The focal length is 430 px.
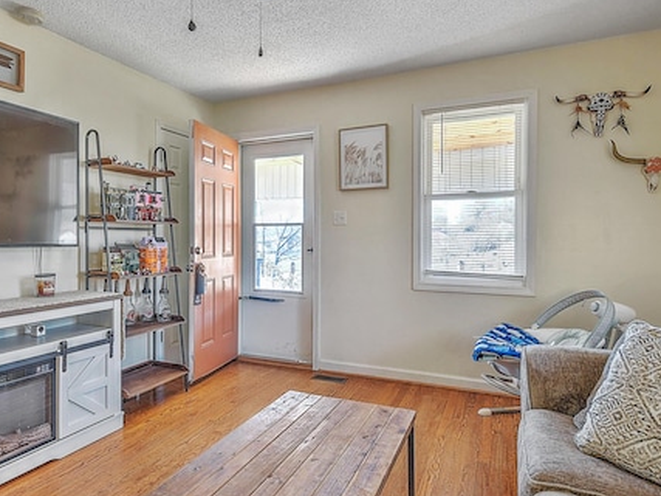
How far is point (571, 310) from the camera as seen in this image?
3.11 m

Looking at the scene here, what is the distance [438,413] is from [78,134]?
9.93 ft

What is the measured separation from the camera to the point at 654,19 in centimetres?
277

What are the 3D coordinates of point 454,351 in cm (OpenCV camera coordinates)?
(93, 79, 337)

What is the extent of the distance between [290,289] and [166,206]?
1.33m

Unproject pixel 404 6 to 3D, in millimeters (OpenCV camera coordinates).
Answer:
(413, -1379, 2494)

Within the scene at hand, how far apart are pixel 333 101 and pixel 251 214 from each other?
1.28m

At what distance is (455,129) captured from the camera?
3.41 metres

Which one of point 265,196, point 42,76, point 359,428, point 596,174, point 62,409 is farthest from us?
point 265,196

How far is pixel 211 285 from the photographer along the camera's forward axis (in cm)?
357

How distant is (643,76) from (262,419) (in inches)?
125

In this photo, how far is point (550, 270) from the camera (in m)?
3.14

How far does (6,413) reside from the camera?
6.42ft

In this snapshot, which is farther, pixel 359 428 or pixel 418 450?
pixel 418 450

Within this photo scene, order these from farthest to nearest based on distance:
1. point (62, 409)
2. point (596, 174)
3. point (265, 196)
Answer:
point (265, 196), point (596, 174), point (62, 409)

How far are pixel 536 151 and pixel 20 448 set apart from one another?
3583mm

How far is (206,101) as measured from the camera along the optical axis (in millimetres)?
4059

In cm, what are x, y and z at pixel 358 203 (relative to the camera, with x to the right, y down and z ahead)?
(22, -37, 366)

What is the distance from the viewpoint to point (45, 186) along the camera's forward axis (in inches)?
96.7

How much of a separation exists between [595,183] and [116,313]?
324cm

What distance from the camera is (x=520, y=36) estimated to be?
115 inches

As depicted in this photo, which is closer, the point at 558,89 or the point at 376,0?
the point at 376,0
